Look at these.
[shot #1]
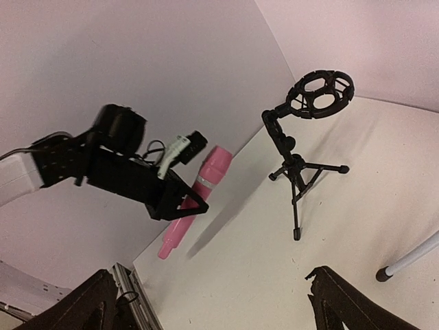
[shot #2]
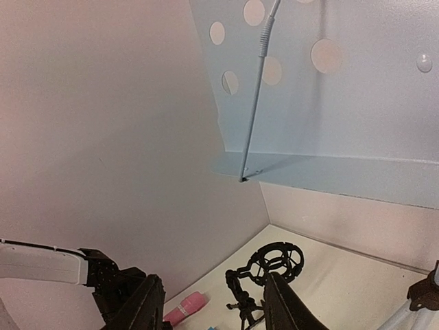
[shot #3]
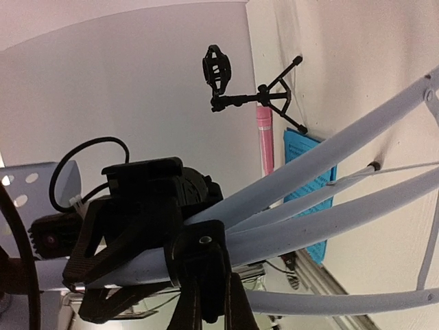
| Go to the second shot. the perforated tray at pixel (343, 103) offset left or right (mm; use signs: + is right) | 72 |
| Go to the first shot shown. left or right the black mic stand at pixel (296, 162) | right |
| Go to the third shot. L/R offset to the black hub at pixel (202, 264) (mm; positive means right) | -4 |
